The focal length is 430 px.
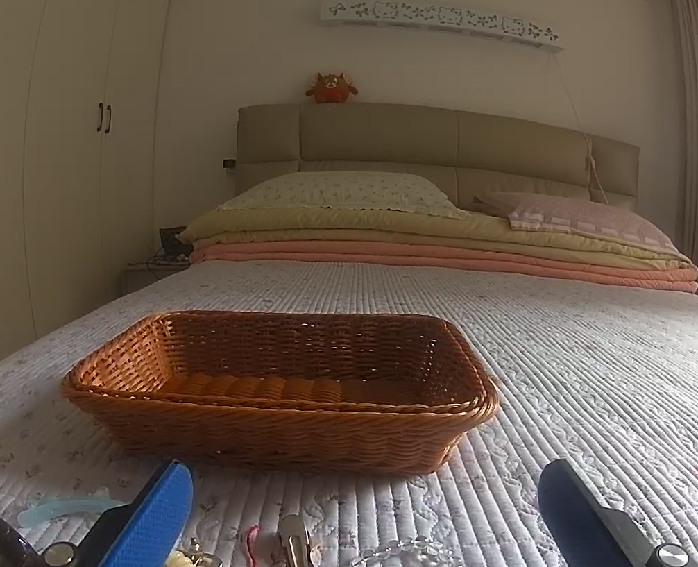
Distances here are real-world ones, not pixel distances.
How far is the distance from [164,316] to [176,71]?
202.5 cm

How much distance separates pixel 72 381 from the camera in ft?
0.771

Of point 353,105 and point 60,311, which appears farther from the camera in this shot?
point 353,105

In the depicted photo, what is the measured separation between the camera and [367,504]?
22.7 centimetres

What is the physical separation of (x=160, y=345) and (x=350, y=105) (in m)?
1.638

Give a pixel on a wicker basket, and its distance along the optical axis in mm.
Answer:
[280, 425], 215 mm

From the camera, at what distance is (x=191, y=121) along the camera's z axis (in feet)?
6.367

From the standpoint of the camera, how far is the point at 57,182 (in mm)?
1278

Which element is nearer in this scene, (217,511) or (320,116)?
(217,511)

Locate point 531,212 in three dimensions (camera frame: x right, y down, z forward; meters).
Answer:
(0.559, -0.235, 1.240)

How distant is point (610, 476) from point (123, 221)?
2.002 m

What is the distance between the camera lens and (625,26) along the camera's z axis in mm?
1679

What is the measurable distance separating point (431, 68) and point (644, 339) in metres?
1.660

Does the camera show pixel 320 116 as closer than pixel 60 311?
No

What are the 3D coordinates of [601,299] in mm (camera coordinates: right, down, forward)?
(611, 20, 916)

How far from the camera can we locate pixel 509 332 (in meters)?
0.588

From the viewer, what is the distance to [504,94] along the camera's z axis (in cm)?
181.5

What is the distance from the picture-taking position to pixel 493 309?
726 mm
